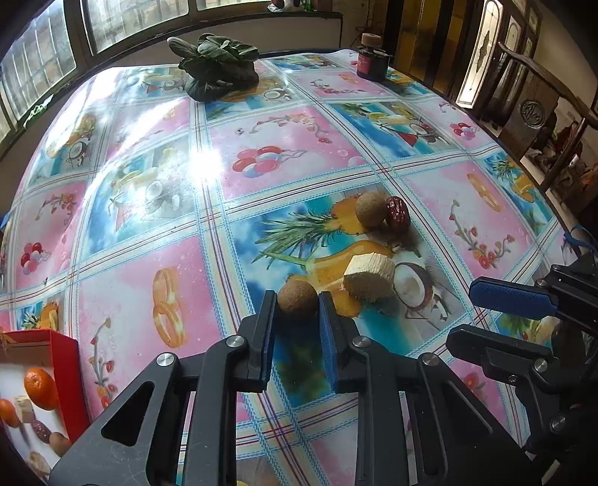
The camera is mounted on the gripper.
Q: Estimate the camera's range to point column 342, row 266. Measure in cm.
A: About 14.2 cm.
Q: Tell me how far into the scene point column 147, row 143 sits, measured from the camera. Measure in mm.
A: 220 mm.
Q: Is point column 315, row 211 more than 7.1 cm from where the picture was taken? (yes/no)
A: Yes.
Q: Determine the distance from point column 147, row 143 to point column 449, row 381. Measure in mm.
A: They're about 332 mm apart.
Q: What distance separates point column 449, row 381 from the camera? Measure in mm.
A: Close to 52 mm.
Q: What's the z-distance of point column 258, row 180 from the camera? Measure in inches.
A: About 7.0 in.
